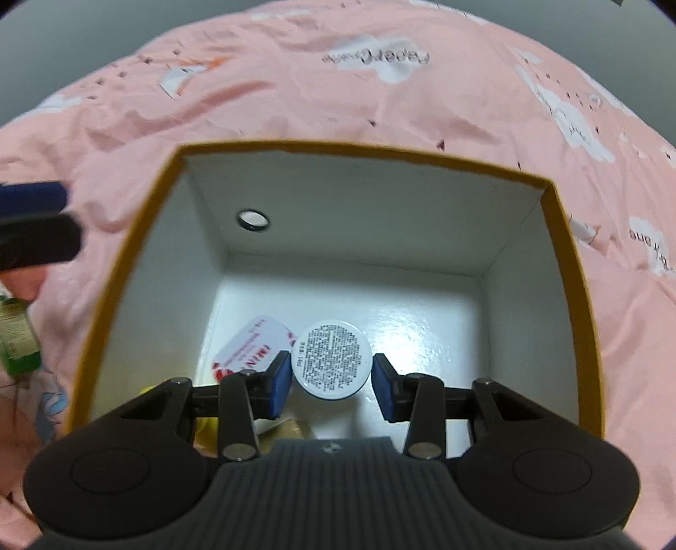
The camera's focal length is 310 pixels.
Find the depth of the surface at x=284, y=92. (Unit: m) Roughly 0.328 m from the viewpoint.
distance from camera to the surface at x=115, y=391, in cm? 11.9 cm, roughly.
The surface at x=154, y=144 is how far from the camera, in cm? I'd say 27.6 cm.
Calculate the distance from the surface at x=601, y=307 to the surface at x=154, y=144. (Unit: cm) They're about 44.2 cm apart.
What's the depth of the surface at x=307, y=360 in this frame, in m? Maybe 0.135 m.
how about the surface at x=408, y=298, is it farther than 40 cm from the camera No
